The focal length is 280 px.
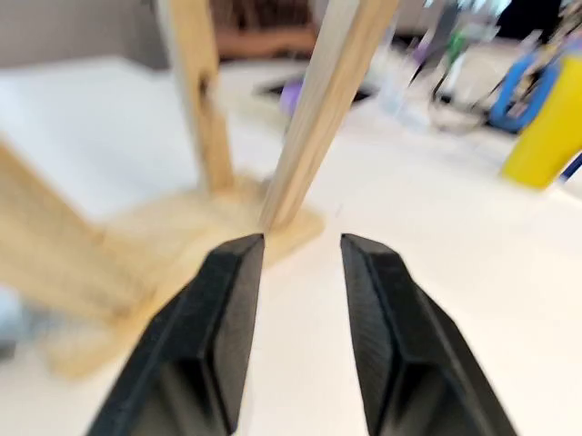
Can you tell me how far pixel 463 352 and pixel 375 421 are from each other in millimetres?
27

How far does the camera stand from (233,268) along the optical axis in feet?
0.222

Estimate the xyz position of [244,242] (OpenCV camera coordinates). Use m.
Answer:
(-0.016, 0.003, 0.085)

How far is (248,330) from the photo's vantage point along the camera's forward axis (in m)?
0.079

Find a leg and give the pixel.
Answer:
(318,109)

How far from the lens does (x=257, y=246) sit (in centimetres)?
8.7

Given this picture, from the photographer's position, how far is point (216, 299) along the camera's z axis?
6.1cm

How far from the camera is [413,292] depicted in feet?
0.207

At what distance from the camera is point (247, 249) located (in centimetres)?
7.7

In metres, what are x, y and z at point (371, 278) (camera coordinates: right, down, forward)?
(0.019, 0.011, 0.067)

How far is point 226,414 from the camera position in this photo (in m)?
0.065

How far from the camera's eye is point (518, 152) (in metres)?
0.397
